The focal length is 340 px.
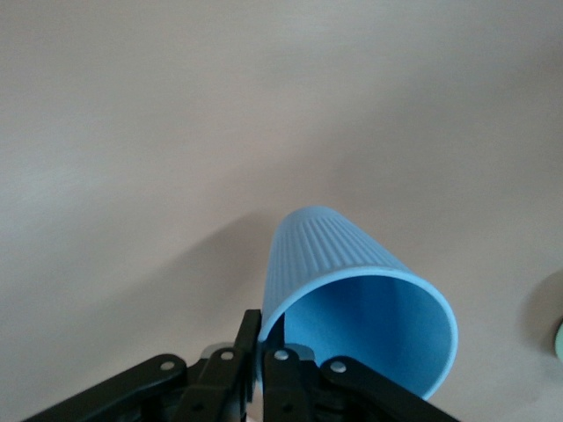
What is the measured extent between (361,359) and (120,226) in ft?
0.73

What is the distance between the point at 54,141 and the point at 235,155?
14.1cm

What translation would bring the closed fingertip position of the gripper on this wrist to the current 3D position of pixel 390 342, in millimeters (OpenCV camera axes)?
(65, 3, 10)

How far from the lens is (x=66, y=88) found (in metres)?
0.26

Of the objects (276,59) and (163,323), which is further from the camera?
(163,323)

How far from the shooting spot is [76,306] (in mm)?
304

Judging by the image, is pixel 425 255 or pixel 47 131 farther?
pixel 425 255

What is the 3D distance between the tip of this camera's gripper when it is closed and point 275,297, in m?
0.04

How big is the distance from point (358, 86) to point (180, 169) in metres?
0.17

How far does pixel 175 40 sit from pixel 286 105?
0.10 metres

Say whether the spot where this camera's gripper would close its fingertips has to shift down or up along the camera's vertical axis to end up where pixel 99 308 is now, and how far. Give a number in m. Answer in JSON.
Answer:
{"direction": "down", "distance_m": 0.023}

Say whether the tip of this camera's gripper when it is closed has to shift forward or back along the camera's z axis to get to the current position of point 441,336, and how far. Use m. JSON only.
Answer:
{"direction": "back", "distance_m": 0.020}

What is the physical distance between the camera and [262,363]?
12.9cm

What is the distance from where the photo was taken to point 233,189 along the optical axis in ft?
0.99

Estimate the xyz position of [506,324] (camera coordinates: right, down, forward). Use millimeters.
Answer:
(270, 134, 411)

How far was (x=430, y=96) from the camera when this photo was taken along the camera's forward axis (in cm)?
31.5

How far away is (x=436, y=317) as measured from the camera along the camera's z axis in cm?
14.7

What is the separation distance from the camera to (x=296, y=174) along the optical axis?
311mm

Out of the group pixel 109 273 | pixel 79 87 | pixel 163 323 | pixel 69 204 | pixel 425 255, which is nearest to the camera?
pixel 79 87

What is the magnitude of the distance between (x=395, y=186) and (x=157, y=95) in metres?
0.23

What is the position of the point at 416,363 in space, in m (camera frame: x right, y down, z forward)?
(0.060, 0.067, 0.153)

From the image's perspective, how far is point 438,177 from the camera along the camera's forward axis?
0.34 meters

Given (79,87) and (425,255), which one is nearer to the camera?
(79,87)

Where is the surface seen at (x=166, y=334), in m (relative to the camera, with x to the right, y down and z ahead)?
(-0.114, 0.116, 0.328)

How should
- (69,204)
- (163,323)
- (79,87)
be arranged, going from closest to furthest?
(79,87)
(69,204)
(163,323)

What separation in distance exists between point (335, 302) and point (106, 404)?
0.16 metres

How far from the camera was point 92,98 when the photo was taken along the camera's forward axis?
0.862 ft
